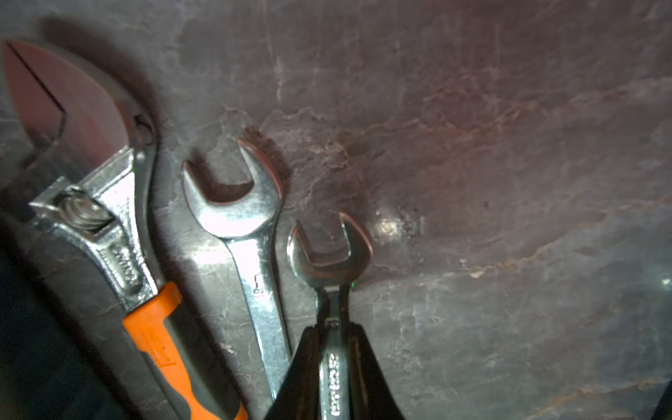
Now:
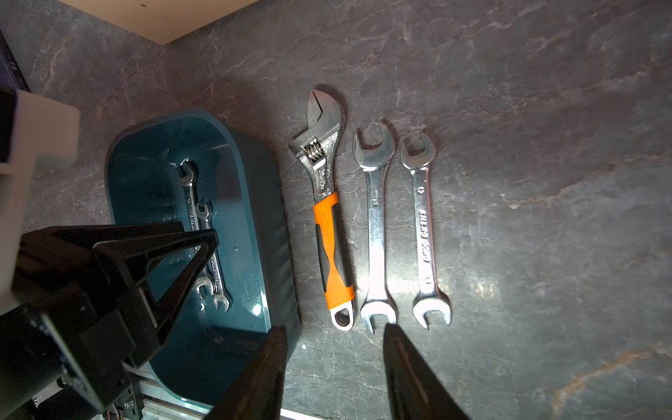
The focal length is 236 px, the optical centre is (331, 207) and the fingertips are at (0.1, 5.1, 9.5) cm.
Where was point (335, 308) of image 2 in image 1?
out of view
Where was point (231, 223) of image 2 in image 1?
out of view
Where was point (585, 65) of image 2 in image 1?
[617, 48]
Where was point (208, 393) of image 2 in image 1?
out of view
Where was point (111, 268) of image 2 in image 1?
out of view
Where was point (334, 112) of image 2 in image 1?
[103, 118]
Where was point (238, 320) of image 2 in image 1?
out of view
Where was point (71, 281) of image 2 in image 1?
out of view
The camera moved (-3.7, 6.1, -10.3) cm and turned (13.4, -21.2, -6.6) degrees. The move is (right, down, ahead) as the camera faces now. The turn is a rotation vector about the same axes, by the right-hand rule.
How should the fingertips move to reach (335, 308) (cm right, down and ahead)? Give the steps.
In image 1: out of view, so can't triangulate
Depth ≈ 22.2 cm
Right of the camera ≈ 0.3 cm
Down from the camera ≈ 8.9 cm
Offset = (right, down, depth) − fingertips = (0.3, 8.9, 22.2) − (0.1, 5.1, 9.5) = (0.2, 3.8, 12.7) cm
Between the fingers? no
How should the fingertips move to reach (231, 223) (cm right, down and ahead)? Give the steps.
In image 1: out of view, so can't triangulate
Depth ≈ 26.3 cm
Right of the camera = (x − centre x) × depth ÷ focal length = (231 − 331) × 26.3 ÷ 236 = -11.1 cm
Down from the camera = (y − centre y) × depth ÷ focal length = (223 − 207) × 26.3 ÷ 236 = 1.8 cm
Offset = (right, down, depth) − fingertips = (-11.1, 1.8, 26.3) − (0.1, 5.1, 9.5) = (-11.2, -3.3, 16.8) cm
Between the fingers? no
